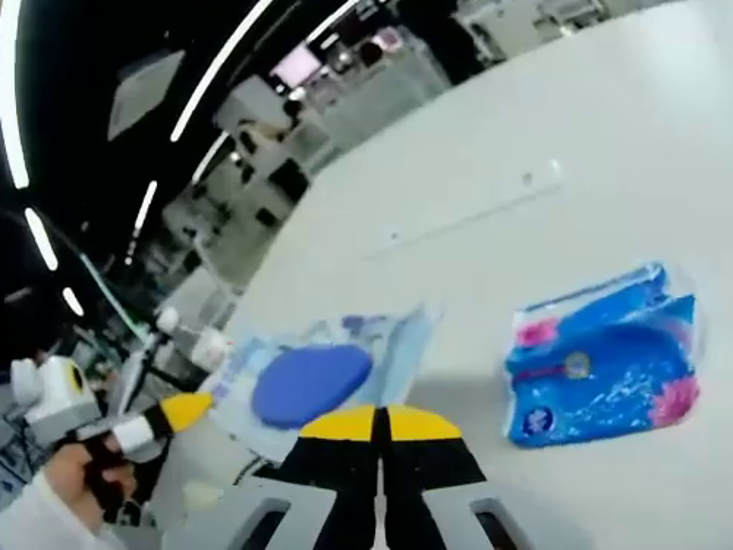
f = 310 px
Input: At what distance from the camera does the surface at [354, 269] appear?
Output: 17.8 in
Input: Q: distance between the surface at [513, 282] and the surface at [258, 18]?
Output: 178.9 in
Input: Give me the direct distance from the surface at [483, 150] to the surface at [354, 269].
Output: 10.5 in
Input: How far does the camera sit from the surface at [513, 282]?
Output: 9.7 in
